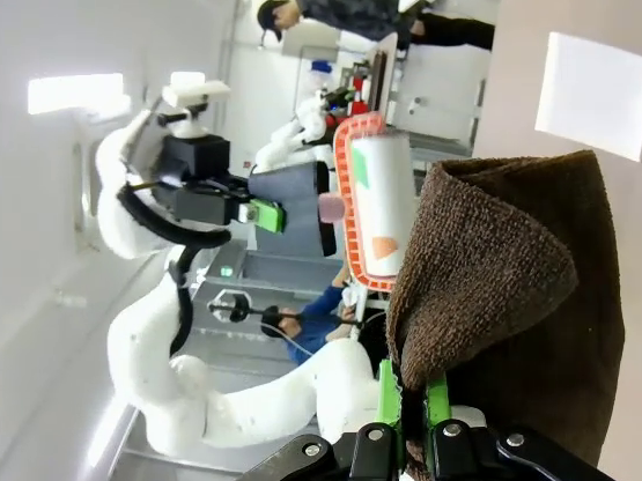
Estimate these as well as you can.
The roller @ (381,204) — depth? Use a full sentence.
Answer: The camera's distance to the roller @ (381,204) comes out to 285 millimetres.
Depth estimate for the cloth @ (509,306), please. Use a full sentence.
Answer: Along the camera's viewing axis, the cloth @ (509,306) is 106 millimetres out.
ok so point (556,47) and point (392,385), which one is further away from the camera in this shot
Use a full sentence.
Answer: Out of point (556,47) and point (392,385), the one further from the camera is point (556,47).
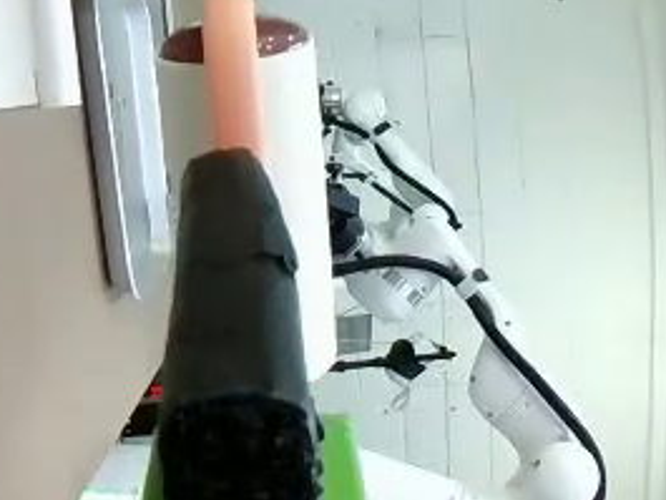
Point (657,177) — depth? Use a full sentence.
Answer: The camera's distance to point (657,177) comes out to 4057 millimetres.
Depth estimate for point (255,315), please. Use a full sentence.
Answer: Along the camera's viewing axis, point (255,315) is 117 millimetres out.
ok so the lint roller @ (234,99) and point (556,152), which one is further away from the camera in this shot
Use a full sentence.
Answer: Out of the lint roller @ (234,99) and point (556,152), the one further from the camera is point (556,152).
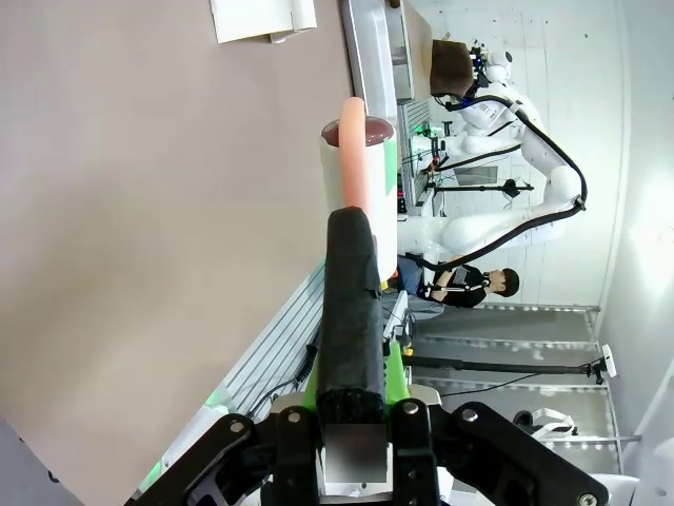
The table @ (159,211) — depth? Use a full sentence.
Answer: The camera's distance to the table @ (159,211) comes out to 308 millimetres.
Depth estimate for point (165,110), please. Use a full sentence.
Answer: Along the camera's viewing axis, point (165,110) is 300 millimetres out.
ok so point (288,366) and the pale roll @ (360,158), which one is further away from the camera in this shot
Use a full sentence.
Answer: Out of point (288,366) and the pale roll @ (360,158), the one further from the camera is point (288,366).
